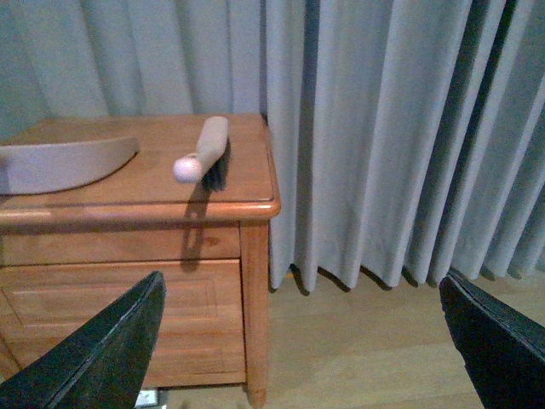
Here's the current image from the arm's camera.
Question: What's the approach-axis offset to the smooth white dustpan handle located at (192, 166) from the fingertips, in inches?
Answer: Approx. 9.7 inches.

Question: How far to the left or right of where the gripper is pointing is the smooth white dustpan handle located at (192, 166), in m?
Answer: My estimate is 0.091 metres left.

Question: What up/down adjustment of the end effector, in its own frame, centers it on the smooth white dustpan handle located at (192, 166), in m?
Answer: The gripper should go 0.067 metres down.

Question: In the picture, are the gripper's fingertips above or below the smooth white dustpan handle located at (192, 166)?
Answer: In the picture, the gripper's fingertips are below the smooth white dustpan handle located at (192, 166).

